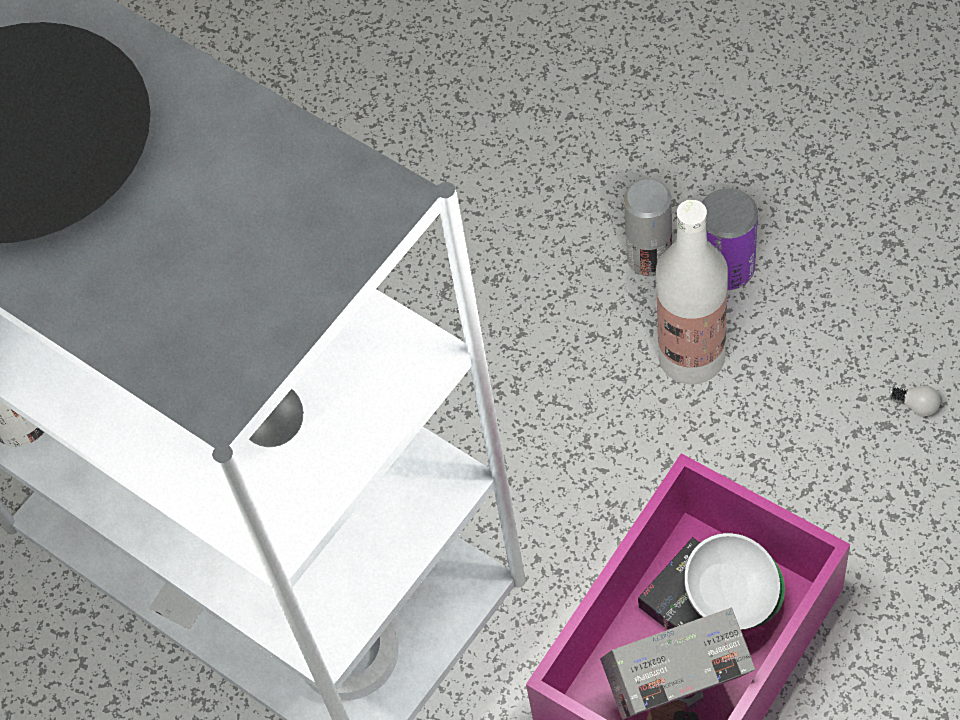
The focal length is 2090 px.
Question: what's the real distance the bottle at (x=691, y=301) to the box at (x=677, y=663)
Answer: approximately 0.39 m

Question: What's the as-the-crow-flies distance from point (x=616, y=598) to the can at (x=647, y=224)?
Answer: approximately 0.43 m

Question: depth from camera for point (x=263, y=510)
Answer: approximately 1.76 m

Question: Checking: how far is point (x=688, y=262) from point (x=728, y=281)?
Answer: approximately 0.24 m

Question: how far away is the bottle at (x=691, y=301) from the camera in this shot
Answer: approximately 2.20 m

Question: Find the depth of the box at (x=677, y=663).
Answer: approximately 2.04 m

